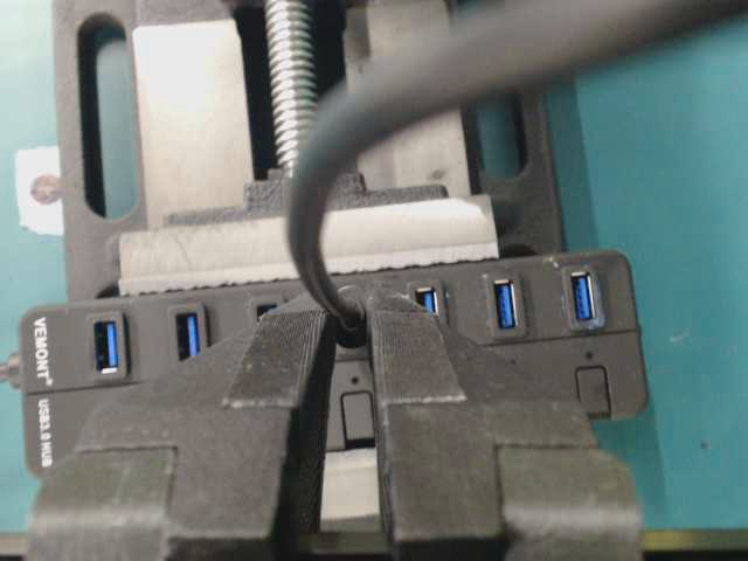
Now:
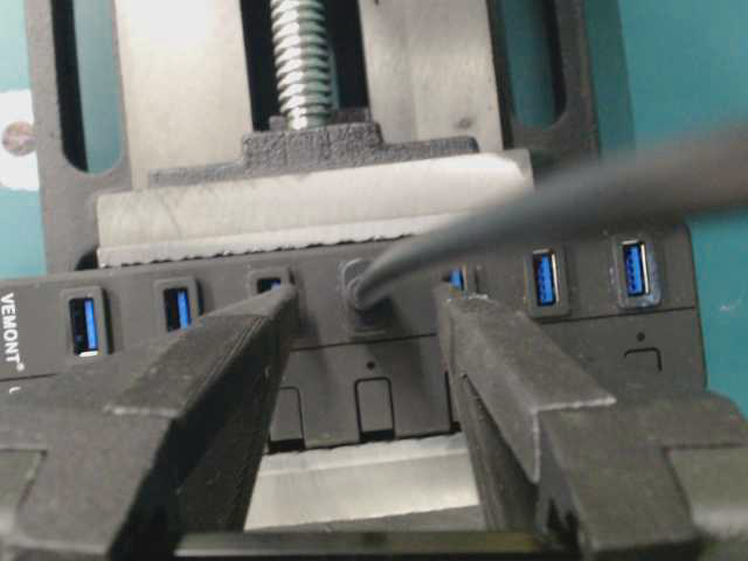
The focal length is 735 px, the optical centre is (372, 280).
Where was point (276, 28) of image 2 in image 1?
[275, 94]
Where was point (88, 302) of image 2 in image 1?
[110, 325]
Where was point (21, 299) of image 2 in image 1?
[51, 323]
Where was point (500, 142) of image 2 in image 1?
[468, 189]
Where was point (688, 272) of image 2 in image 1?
[629, 300]
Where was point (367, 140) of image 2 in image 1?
[352, 188]
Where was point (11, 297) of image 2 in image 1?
[42, 321]
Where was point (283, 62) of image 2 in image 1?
[280, 122]
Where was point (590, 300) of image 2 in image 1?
[545, 324]
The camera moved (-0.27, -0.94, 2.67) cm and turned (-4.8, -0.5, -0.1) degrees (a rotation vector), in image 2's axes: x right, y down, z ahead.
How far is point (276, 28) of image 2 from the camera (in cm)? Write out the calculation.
Same point in image 1: (275, 94)
Lens distortion: small
Without the rotation = (275, 94) rotated by (4.8, 0.5, 0.1) degrees = (280, 27)
Shift in x = 280 - 276 = 4 px, too small to triangulate
Depth: about 18.6 cm
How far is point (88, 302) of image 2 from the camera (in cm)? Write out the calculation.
Same point in image 1: (110, 325)
Lens distortion: small
Without the rotation = (110, 325) rotated by (4.8, 0.5, 0.1) degrees = (118, 263)
Shift in y = 263 - 302 = -39 px
Pixels from centre = 263 - 280 = -17 px
Depth = (focal length * move down - pixels from centre * move ahead) / shift = (735 * (-0.94) - (-17) * 2.67) / (-39) = (-690.9 - (-45.39)) / (-39) = -645.51 / (-39) = 16.6 cm
